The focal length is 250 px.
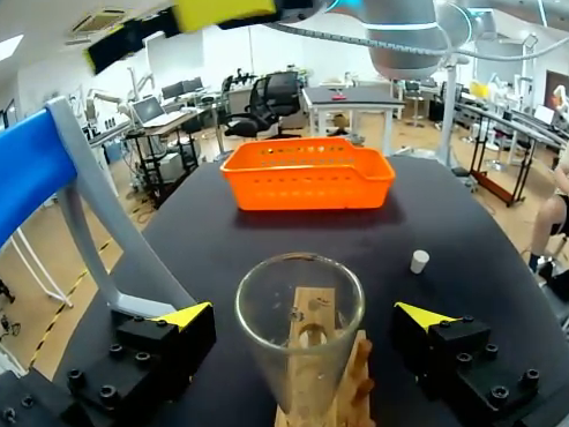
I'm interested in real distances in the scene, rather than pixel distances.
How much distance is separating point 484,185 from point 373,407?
2.58 meters

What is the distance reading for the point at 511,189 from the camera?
177.3 centimetres

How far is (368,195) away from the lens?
0.40 meters

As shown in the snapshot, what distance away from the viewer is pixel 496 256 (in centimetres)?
27.3

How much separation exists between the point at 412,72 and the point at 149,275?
0.37m

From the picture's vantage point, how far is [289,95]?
2820mm

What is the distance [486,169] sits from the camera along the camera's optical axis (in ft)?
7.20

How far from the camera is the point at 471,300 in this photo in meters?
0.23

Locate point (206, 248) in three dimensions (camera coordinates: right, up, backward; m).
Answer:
(-0.124, -0.055, -0.369)

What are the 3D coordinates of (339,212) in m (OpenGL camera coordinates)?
(0.095, 0.001, -0.413)

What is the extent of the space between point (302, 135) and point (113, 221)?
11.188 feet

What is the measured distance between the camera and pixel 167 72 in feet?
15.66

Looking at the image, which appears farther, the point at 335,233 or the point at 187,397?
the point at 335,233

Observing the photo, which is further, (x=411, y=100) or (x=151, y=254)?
(x=411, y=100)

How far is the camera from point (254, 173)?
388 millimetres

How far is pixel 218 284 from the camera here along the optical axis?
1.007 feet

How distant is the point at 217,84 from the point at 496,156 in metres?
5.55

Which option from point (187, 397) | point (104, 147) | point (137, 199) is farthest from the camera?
point (104, 147)

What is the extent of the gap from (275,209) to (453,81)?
227.3cm

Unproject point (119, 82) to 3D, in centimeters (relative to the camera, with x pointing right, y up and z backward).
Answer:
(-377.2, 293.3, -399.2)

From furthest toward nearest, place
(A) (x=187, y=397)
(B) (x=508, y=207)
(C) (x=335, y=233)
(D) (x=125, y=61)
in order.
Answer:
(D) (x=125, y=61), (B) (x=508, y=207), (C) (x=335, y=233), (A) (x=187, y=397)

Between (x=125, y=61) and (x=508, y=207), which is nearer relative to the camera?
(x=508, y=207)

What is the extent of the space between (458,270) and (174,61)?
21.022ft
